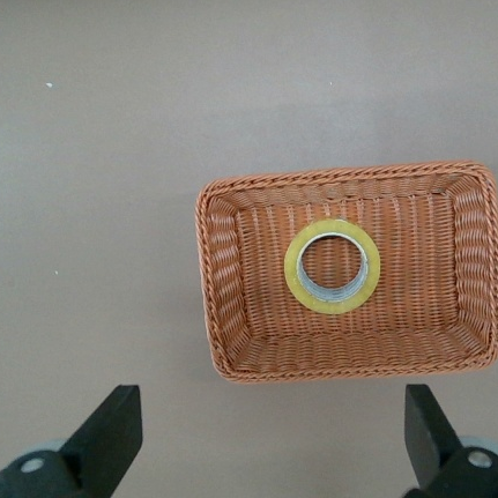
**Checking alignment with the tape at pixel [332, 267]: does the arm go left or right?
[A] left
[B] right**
B

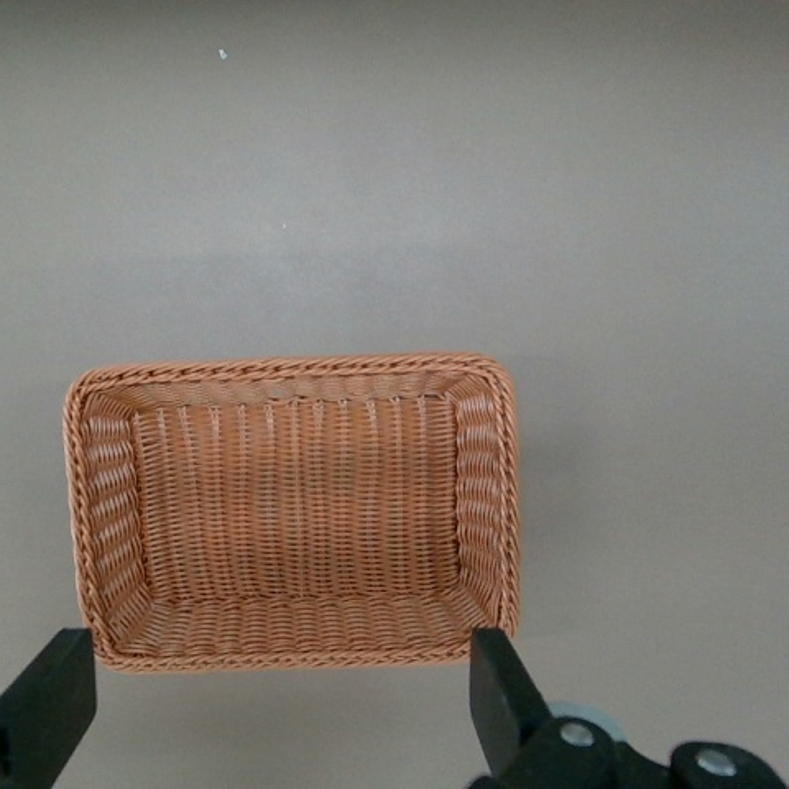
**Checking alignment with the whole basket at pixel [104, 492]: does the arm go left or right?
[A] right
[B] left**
B

